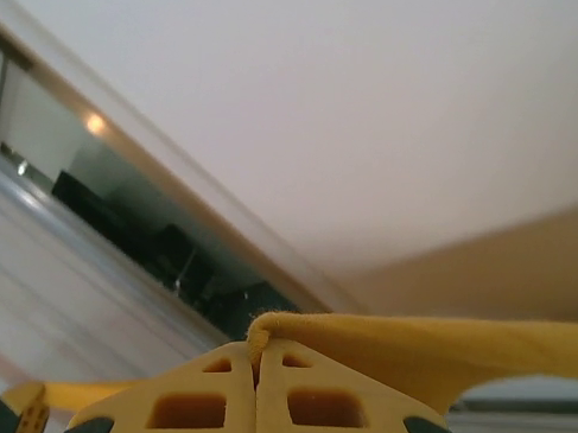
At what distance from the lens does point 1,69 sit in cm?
310.6

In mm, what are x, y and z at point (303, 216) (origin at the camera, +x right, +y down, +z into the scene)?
(19, -1, 672)

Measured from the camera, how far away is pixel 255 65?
0.50 metres

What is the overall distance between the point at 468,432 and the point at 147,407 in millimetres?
801

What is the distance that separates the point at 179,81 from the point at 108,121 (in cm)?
17.0

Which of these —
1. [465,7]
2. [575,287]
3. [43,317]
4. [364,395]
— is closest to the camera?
[364,395]

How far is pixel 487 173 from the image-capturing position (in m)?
0.48

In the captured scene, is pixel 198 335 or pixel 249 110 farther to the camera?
pixel 198 335

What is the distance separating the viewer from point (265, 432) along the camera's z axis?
0.203 feet

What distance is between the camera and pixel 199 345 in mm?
925

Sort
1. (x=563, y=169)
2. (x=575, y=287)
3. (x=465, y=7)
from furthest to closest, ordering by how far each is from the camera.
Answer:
(x=575, y=287), (x=563, y=169), (x=465, y=7)

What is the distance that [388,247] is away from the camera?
64.0 cm

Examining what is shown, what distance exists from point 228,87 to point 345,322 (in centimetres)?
47.4

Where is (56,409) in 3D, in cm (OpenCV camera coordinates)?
(-28.1, 23.4, 55.5)

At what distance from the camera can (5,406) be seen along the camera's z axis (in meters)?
0.46

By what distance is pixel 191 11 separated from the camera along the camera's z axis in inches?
18.82

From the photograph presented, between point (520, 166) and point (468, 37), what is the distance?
14.3cm

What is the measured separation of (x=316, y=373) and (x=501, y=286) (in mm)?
586

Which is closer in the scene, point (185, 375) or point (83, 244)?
point (185, 375)

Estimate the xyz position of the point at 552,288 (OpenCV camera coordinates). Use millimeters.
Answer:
(305, 83, 566)

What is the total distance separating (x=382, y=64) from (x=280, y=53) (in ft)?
0.35

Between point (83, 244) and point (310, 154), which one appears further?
point (83, 244)

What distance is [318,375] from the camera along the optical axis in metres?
0.08
